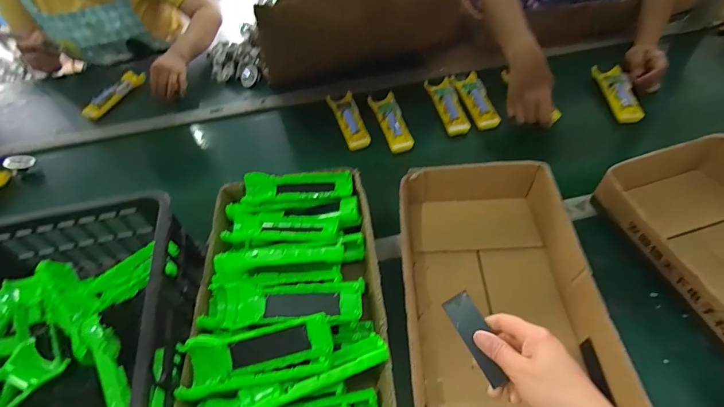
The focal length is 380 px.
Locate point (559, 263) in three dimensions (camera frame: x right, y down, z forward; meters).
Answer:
(0.276, 0.084, 0.538)

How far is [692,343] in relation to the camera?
489 mm

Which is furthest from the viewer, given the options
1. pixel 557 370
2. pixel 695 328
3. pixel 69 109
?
pixel 69 109

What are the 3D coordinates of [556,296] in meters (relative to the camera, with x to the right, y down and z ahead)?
(0.267, 0.128, 0.529)

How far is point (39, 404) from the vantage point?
1.679 feet

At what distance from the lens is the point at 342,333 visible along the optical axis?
47.4cm

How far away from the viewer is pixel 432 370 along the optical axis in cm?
48.2

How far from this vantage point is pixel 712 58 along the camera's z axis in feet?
3.255

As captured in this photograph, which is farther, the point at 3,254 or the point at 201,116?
the point at 201,116

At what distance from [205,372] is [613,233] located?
1.975 ft

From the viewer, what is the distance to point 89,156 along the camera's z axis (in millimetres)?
914

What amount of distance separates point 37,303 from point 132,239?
15.0 centimetres

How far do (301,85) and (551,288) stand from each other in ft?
2.215

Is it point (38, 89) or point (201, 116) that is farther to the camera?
point (38, 89)

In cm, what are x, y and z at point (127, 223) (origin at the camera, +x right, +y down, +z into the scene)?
(-34.1, 2.9, 56.0)

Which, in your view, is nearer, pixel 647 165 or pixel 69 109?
pixel 647 165

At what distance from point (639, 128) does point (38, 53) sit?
1568 millimetres

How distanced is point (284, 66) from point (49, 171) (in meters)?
0.566

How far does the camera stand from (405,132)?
2.497ft

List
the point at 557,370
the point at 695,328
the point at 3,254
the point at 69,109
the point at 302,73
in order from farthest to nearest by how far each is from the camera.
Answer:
the point at 69,109
the point at 302,73
the point at 3,254
the point at 695,328
the point at 557,370

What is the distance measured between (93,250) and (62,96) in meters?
0.681

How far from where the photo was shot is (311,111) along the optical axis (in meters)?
0.827

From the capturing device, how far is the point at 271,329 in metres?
0.420
